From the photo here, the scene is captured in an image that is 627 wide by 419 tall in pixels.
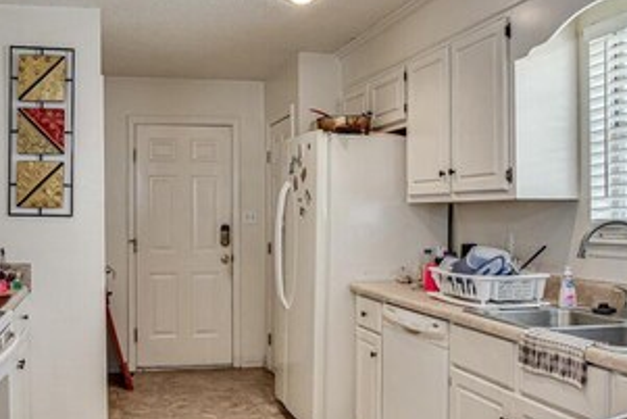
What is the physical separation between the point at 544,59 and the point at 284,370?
2.50 m

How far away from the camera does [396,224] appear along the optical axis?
404 cm

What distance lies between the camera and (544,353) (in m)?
2.27

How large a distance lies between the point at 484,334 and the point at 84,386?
221 cm

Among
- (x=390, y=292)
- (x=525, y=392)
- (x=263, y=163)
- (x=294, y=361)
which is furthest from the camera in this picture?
(x=263, y=163)

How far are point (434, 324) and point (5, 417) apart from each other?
168 centimetres

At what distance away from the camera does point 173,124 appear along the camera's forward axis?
5.74 meters

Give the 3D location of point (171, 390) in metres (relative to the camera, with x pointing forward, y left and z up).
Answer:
(5.04, 1.00, -1.27)

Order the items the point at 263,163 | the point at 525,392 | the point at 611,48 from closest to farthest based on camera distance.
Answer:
1. the point at 525,392
2. the point at 611,48
3. the point at 263,163

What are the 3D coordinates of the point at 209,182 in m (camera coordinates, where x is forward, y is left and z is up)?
(5.83, 0.86, 0.22)

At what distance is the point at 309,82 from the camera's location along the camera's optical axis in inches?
193

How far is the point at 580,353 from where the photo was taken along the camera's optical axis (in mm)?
2116

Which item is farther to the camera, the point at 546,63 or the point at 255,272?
the point at 255,272

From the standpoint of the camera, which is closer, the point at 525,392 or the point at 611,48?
the point at 525,392

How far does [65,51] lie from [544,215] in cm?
252

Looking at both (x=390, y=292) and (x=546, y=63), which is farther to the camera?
(x=390, y=292)

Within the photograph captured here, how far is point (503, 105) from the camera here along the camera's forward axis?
301 cm

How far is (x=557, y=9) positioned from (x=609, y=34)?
0.80ft

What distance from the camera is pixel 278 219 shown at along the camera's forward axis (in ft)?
14.3

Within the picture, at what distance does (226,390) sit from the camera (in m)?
5.09

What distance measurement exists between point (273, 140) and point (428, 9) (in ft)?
7.22

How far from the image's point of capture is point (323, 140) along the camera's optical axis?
3.91 metres

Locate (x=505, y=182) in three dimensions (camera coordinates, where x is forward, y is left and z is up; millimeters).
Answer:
(2999, -765, 112)
